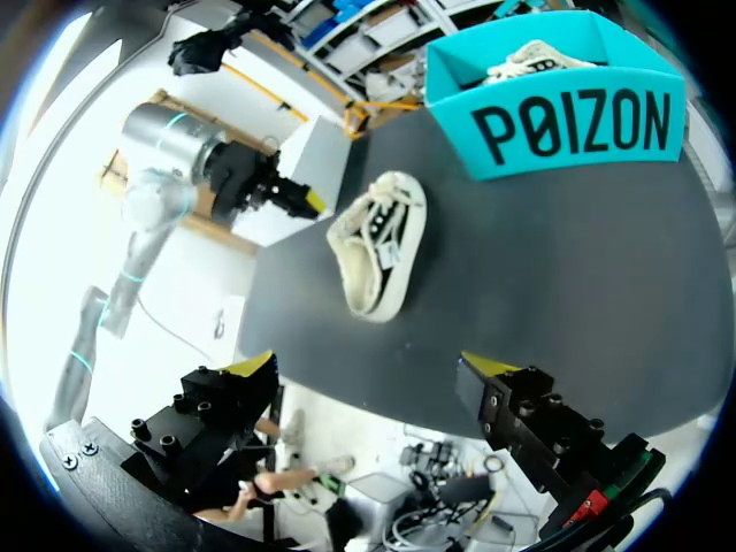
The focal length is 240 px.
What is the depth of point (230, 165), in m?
0.260
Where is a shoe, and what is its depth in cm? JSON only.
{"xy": [374, 243], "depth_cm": 32.1}
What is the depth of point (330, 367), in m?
0.408
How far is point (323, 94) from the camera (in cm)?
182.6
